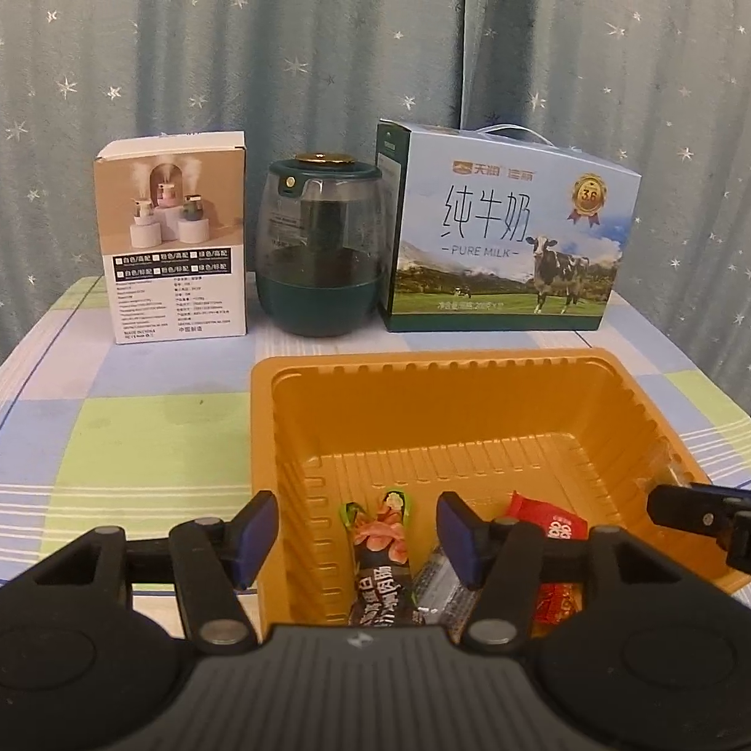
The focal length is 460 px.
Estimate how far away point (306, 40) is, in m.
0.483
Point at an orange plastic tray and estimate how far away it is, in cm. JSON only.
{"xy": [433, 363], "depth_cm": 29.2}
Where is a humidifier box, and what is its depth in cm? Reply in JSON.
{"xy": [175, 246], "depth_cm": 36.4}
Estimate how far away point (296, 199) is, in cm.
35.8
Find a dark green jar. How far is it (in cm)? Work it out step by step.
Location: (320, 246)
Endpoints: (257, 239), (378, 251)
Apparent size = √((378 − 257)² + (251 − 239)²) = 122 px
Real size ≈ 10.9 cm
Distance = focal length × real size ÷ apparent size = 460 × 10.9 ÷ 122 = 41.1 cm
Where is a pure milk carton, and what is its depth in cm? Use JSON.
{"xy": [507, 234], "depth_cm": 41.7}
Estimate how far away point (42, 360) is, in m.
0.372
